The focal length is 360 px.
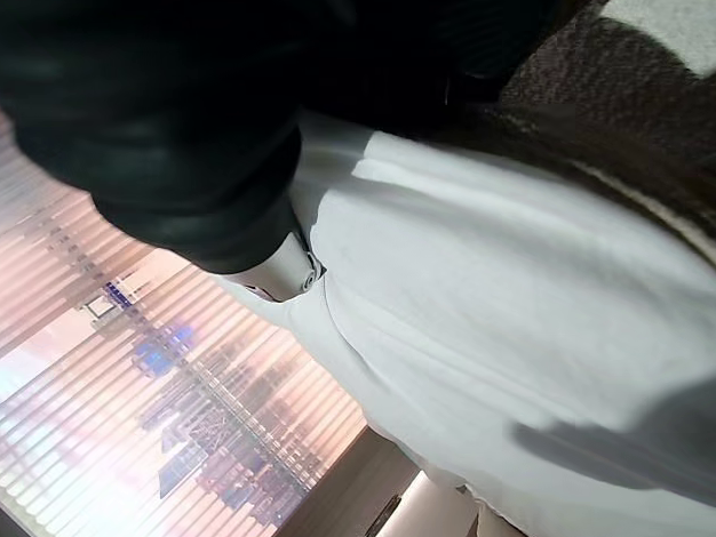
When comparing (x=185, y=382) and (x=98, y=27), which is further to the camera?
(x=185, y=382)

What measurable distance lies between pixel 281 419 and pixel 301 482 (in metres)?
0.22

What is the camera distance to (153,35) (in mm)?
100

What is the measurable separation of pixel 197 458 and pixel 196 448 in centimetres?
3.1

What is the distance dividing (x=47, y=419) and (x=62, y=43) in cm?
119.2

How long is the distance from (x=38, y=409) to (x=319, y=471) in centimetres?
84.0

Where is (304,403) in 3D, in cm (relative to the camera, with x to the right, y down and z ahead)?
(-18.4, 46.8, 121.7)

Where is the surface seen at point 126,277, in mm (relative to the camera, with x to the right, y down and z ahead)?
(-681, 25, 1029)

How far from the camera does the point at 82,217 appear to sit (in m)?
1.00

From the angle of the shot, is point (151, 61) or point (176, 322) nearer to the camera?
point (151, 61)

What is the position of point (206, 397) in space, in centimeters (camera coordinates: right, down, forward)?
(-47.2, 40.1, 108.5)

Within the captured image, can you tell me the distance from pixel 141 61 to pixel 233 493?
1.28 meters

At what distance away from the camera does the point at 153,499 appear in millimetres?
979

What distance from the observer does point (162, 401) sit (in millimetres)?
1030

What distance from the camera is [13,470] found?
84.7 centimetres

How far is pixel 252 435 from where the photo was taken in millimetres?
1128

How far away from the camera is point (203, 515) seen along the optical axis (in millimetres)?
1027

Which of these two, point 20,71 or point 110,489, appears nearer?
point 20,71

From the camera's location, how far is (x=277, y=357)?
1194 millimetres

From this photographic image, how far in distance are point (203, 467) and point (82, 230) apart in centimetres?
78.3

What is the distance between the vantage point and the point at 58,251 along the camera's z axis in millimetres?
962
